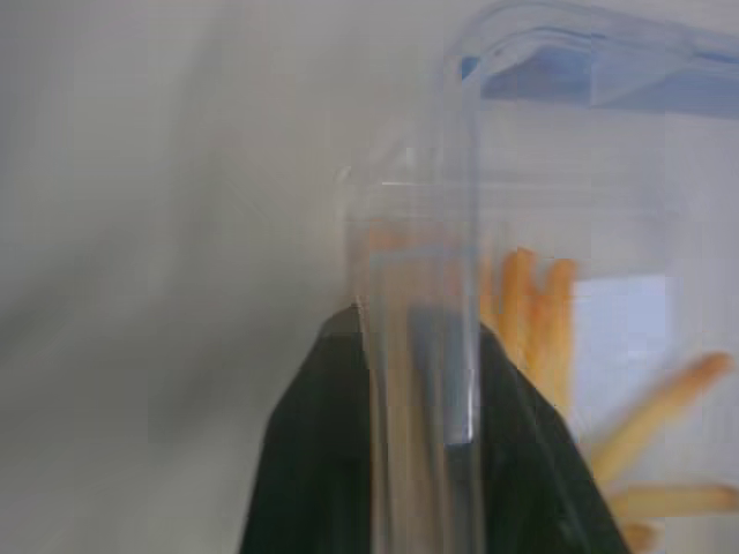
Prompt: Find the box and give the pixel. It may not be in the frame, in which case answer 'null'.
Response: (x=554, y=345)

Prompt: Looking at this photo, what's the depth of the spot at (x=278, y=456), in centimetres? Roughly is fine.
Response: 6 centimetres.

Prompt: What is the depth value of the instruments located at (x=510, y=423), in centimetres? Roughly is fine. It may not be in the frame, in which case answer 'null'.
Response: null

Prompt: Could you estimate how far the spot at (x=567, y=328) is from the camera, in centimetres? Roughly is fine.
Response: 14 centimetres.

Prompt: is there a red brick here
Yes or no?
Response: No.

